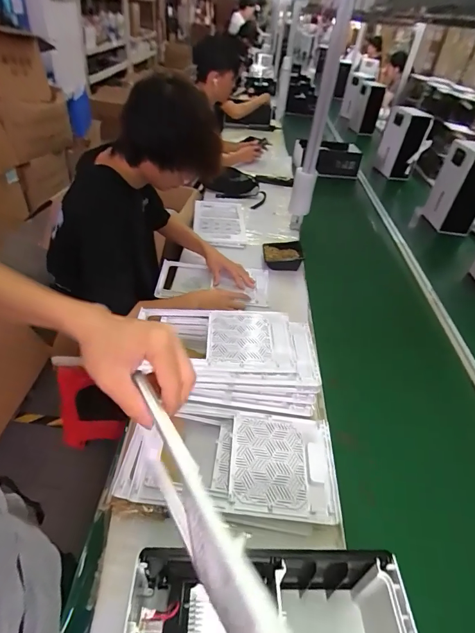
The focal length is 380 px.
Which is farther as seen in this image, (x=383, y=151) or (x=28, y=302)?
(x=383, y=151)

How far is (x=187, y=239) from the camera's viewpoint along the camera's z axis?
127.9cm

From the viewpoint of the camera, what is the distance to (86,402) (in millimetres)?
1415

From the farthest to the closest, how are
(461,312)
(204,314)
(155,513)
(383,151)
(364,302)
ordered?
(383,151) → (461,312) → (364,302) → (204,314) → (155,513)

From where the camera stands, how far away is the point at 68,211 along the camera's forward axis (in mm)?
1161

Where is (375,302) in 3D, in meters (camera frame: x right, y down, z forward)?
(0.507, -0.051, 1.385)

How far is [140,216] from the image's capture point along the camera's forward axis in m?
1.21

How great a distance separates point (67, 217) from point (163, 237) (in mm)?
310

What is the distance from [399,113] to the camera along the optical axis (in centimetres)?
222.3

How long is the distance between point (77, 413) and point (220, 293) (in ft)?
2.64

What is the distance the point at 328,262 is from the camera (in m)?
1.48

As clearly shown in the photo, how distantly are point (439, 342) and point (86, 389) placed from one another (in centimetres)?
125.1

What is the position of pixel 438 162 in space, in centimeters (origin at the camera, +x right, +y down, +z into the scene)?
(118.6, -91.3, 222.4)

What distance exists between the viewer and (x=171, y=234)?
4.281 feet

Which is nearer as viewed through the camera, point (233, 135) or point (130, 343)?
point (130, 343)

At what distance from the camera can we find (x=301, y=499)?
64.9 centimetres

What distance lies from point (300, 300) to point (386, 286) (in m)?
0.39

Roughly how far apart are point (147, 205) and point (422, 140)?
1.72 metres

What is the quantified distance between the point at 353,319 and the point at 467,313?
503 mm

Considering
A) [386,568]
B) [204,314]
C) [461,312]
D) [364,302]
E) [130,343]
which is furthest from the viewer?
[461,312]

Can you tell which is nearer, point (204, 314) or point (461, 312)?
point (204, 314)

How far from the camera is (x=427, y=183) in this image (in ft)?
7.66

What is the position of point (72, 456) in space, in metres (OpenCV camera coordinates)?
(-0.725, 0.615, 1.657)
